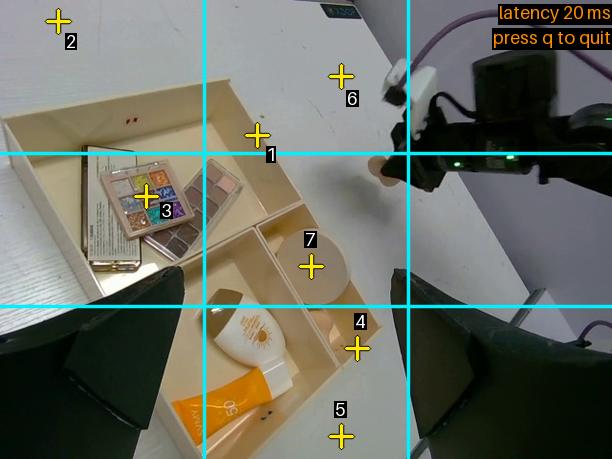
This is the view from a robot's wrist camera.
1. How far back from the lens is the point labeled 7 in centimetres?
41.9
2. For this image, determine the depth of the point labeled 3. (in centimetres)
38.0
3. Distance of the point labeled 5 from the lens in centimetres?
42.1
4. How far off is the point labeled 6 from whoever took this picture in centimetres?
66.9
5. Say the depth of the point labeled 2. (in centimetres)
42.2
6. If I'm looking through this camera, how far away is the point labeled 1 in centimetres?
42.7
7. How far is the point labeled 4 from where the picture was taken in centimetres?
38.9
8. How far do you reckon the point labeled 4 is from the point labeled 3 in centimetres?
26.6
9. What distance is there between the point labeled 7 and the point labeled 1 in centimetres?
16.0
